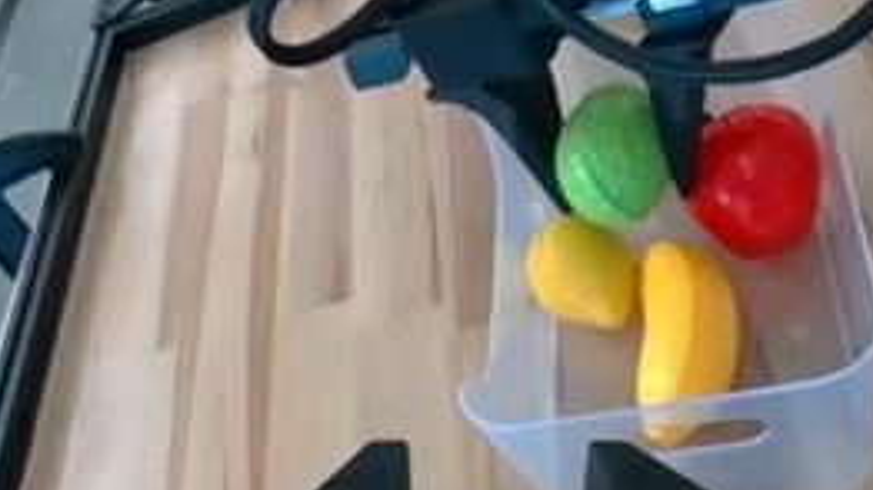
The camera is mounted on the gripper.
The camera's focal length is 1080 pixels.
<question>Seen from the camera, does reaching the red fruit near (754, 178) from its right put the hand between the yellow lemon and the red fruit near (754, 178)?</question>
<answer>No.</answer>
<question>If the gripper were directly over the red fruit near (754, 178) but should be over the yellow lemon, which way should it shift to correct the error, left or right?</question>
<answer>Left.</answer>
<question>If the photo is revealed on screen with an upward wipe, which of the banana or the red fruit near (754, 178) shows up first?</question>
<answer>The banana.</answer>
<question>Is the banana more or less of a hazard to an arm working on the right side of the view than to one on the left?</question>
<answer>More.</answer>
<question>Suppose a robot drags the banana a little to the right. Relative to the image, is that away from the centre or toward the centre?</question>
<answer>Away from the centre.</answer>
